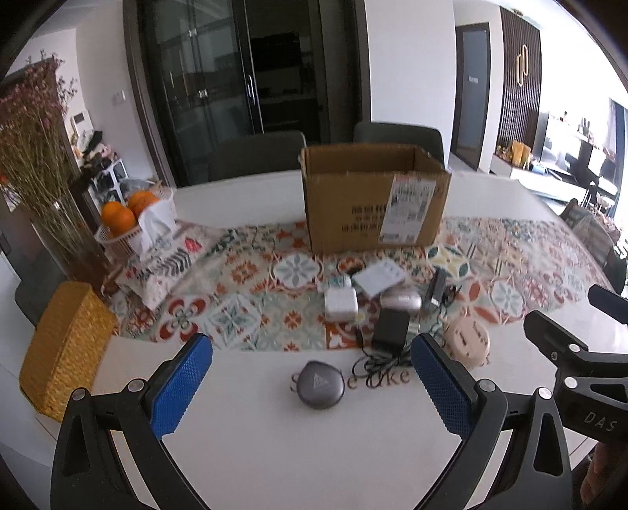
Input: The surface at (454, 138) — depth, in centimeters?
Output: 293.3 centimeters.
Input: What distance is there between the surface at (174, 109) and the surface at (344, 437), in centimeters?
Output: 197.5 centimeters.
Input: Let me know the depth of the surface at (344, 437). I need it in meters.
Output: 0.219 meters.
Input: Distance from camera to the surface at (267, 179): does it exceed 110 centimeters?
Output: No.
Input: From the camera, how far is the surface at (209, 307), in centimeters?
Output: 36.6 centimeters.
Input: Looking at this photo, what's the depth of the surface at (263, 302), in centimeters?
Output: 36.7 centimeters.
